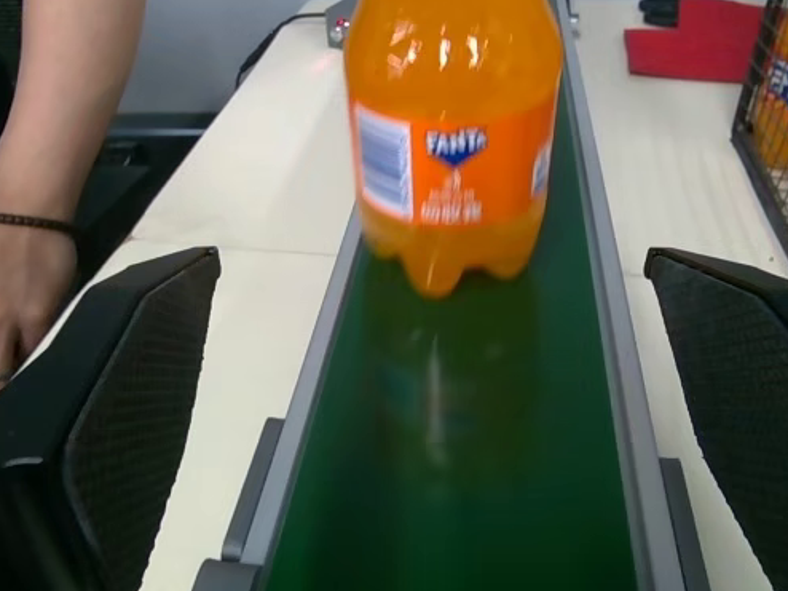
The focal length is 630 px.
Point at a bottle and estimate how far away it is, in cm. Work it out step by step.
Pixel: (453, 69)
Edges: (346, 63), (560, 63)
Size in the image = 560 - 346 = 214 px
Physical size ≈ 5.8 cm
Distance from the camera = focal length × physical size / size in the image = 630 × 5.8 / 214 = 17.1 cm
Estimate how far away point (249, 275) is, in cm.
33.5
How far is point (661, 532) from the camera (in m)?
0.13
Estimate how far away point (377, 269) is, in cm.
20.4
